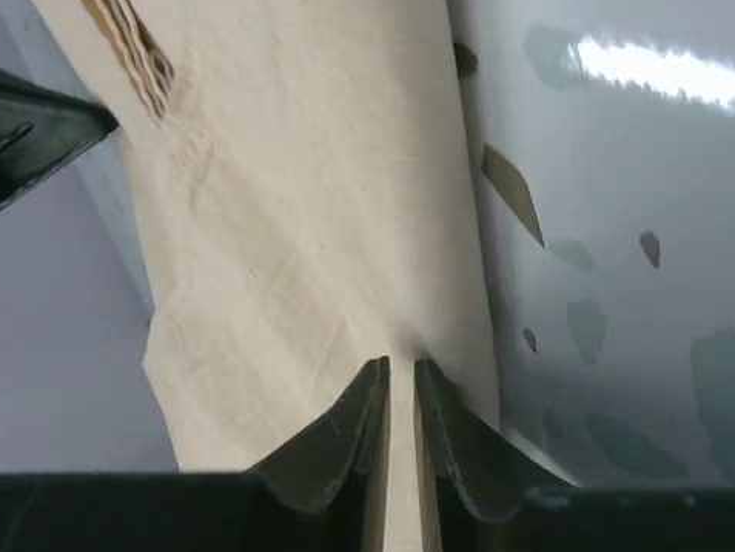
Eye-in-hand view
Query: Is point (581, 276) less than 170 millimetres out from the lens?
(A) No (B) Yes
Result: B
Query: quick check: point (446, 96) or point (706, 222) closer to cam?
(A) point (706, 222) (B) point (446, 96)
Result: A
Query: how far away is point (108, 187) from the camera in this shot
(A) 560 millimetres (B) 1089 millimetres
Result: A
